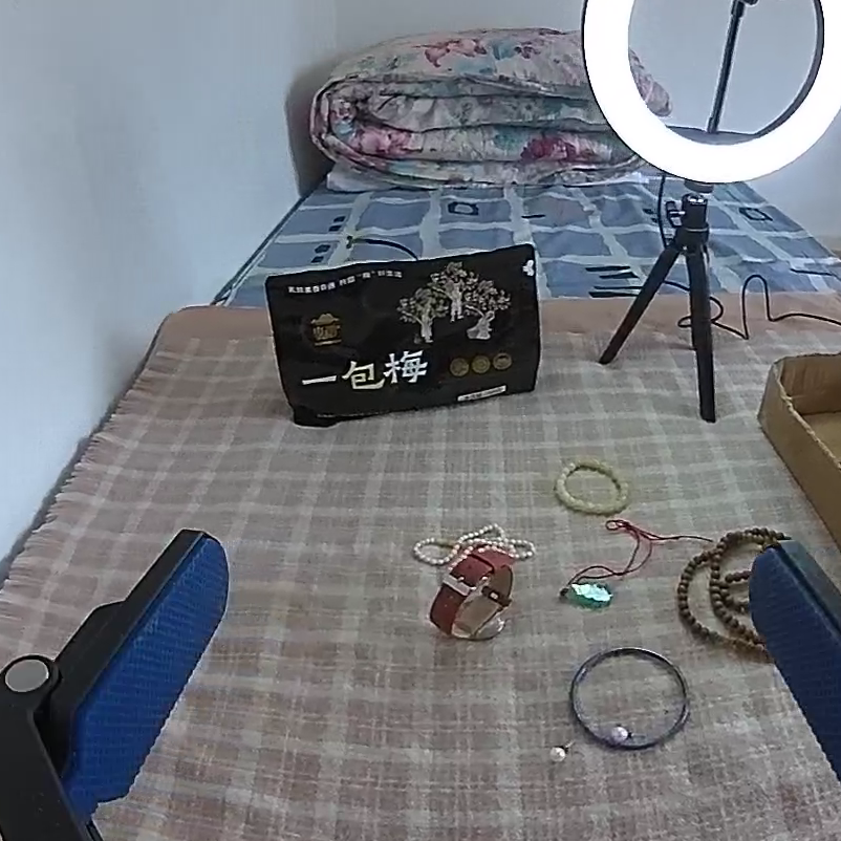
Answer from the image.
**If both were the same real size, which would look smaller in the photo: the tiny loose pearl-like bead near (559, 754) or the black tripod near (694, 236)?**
The black tripod

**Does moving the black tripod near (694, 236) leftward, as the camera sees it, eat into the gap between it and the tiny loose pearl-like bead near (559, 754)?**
Yes

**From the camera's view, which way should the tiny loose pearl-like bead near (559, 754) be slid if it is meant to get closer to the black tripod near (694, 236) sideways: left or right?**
Right

